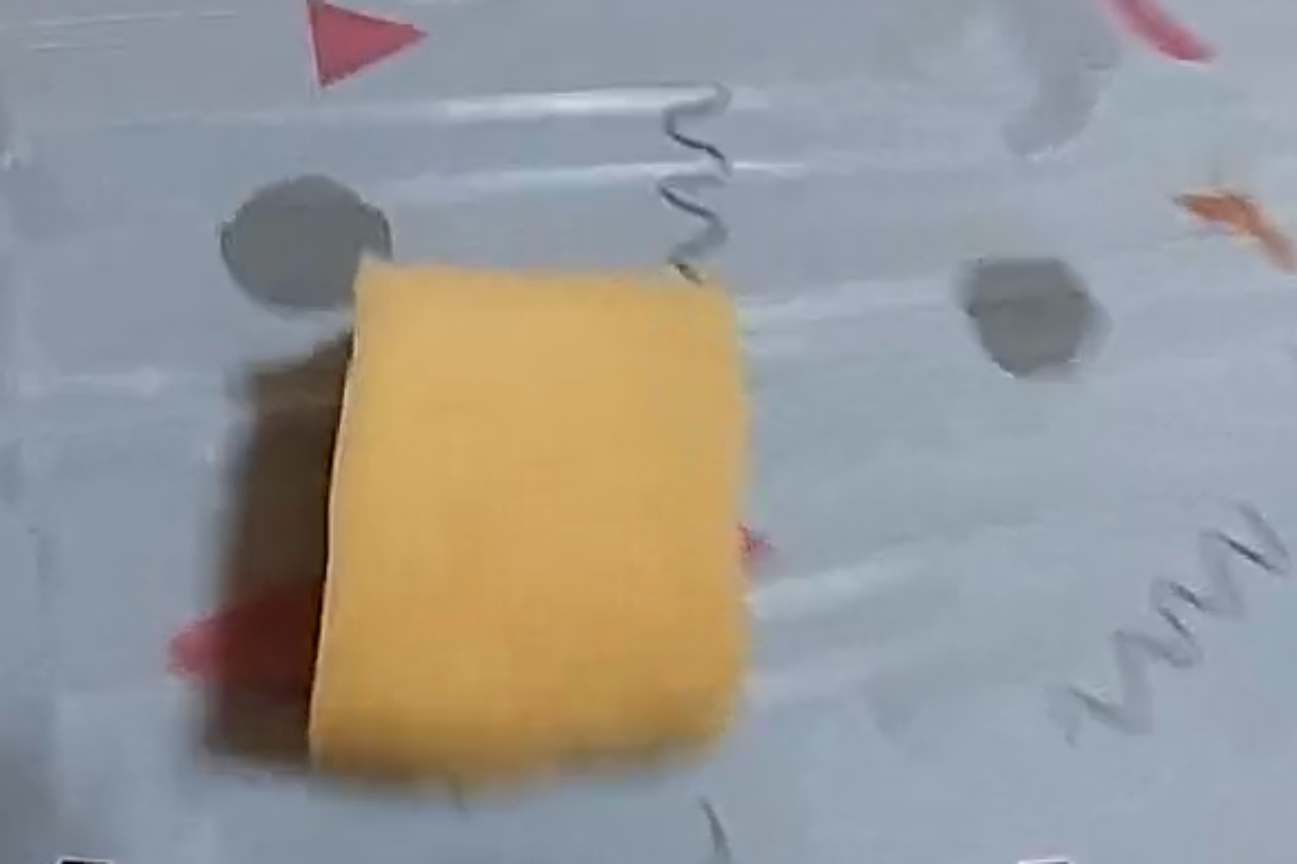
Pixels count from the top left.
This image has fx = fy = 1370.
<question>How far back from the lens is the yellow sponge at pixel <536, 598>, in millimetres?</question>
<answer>The depth is 171 mm.</answer>
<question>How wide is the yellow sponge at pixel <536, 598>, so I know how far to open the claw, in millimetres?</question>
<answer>It measures about 54 mm.</answer>
